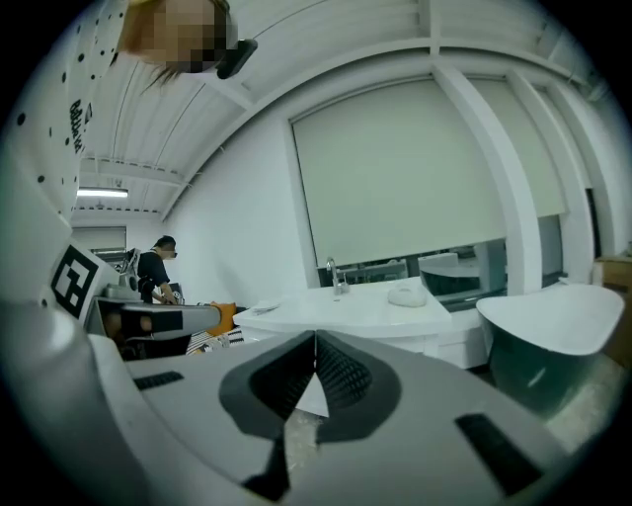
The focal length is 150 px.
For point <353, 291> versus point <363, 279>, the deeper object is point <363, 279>.
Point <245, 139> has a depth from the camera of 1379mm.
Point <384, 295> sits 775mm from the camera.
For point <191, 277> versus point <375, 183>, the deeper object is point <191, 277>.
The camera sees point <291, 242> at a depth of 1172mm.
